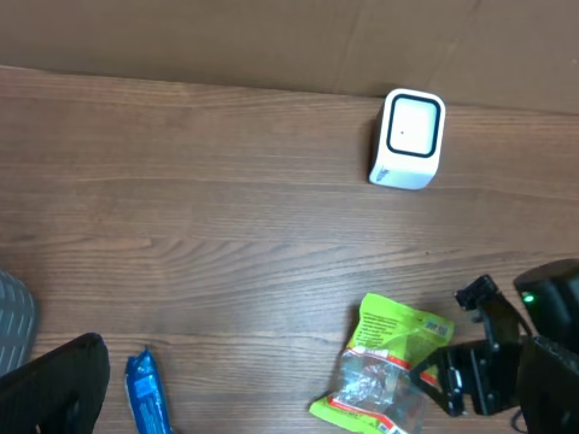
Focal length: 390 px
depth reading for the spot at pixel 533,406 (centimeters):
7.1
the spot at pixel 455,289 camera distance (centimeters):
55.1
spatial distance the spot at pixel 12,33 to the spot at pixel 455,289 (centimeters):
71.6
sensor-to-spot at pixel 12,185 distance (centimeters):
54.2
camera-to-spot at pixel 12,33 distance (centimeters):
55.6
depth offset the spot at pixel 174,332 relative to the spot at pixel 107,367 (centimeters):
41.7
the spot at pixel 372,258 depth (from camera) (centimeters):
55.4
